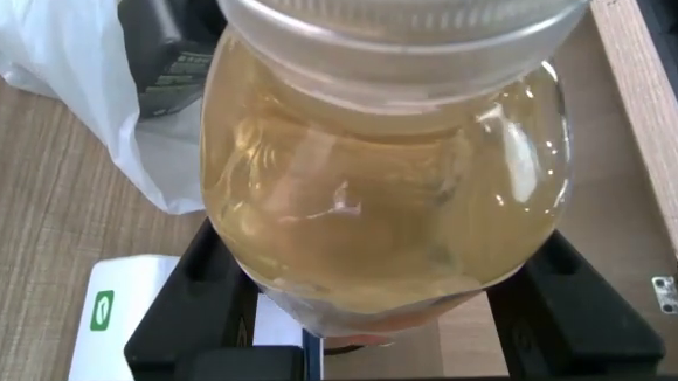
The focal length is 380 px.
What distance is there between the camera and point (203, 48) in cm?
17.0

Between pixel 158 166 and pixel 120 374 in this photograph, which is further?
pixel 158 166

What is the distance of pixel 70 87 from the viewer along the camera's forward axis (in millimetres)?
149

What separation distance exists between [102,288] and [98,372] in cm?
3.5

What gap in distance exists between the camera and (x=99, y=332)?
6.28 inches

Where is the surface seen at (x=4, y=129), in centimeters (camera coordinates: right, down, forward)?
(-16.8, -3.1, 18.4)

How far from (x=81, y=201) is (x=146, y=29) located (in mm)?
110

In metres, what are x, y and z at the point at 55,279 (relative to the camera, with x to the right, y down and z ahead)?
(-0.144, 0.045, 0.189)

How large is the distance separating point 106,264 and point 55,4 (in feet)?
0.36

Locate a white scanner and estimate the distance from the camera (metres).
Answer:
(120, 317), 0.159 metres

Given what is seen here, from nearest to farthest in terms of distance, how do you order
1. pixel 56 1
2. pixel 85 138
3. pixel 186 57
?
pixel 56 1 < pixel 186 57 < pixel 85 138

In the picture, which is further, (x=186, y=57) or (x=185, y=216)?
(x=185, y=216)

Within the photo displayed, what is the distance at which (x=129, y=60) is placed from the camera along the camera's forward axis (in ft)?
0.51

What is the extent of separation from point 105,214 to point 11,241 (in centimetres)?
4.4

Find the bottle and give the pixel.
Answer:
(384, 217)

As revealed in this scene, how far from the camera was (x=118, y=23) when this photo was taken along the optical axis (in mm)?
149

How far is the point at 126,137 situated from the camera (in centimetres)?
16.9

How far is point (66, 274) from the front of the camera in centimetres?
19.3

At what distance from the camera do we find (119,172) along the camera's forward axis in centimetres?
22.3
